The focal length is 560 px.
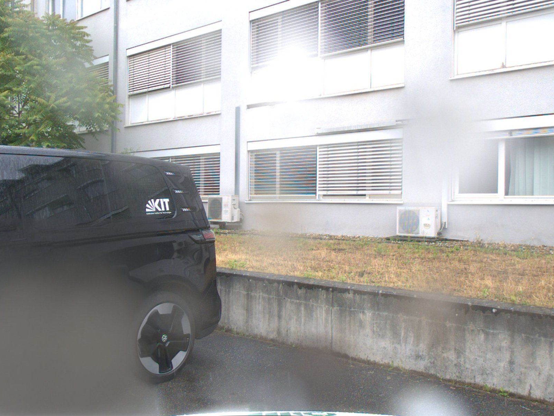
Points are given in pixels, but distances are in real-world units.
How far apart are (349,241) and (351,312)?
5.05 m

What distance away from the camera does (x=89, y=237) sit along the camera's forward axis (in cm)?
419

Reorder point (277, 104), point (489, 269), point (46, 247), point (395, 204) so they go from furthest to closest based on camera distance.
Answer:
point (277, 104)
point (395, 204)
point (489, 269)
point (46, 247)

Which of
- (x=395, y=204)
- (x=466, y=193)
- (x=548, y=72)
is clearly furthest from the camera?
(x=395, y=204)

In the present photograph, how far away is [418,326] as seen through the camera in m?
5.02

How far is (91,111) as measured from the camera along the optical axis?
13.8 meters

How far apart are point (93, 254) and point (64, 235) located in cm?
25

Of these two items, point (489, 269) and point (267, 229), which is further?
point (267, 229)

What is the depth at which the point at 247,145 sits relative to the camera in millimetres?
13910

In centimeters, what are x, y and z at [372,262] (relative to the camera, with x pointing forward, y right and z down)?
(746, 127, 69)

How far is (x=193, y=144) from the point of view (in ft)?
50.0

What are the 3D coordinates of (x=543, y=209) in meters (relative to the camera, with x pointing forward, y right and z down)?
(9.49, 4.47, 0.02)

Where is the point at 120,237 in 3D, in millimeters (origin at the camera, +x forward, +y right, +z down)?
(4423, -1248, 226)

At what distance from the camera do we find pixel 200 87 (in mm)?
15314

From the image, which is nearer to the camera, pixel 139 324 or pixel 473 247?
pixel 139 324

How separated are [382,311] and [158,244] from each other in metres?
2.16

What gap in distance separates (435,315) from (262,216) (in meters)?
8.85

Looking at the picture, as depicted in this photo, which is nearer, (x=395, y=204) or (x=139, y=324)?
(x=139, y=324)

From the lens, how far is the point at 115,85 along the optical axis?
17496 mm

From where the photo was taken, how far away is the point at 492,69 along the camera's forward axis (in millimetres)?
10165

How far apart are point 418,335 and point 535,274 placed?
2.02 m

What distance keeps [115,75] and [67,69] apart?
5.74ft

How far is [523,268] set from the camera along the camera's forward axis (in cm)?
679
